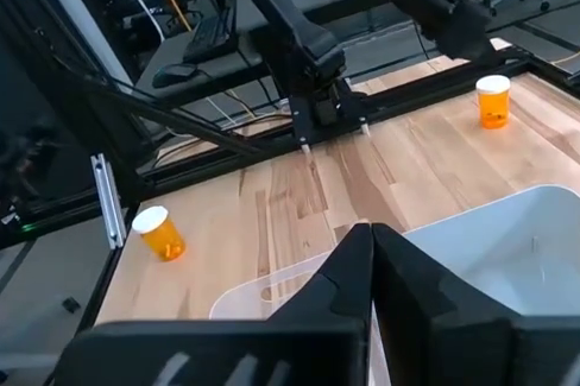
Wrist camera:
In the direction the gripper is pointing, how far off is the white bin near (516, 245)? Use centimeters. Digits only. 23.0
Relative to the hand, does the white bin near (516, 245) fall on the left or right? right
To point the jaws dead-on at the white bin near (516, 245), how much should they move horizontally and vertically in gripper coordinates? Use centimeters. 16.2 right and 14.1 down
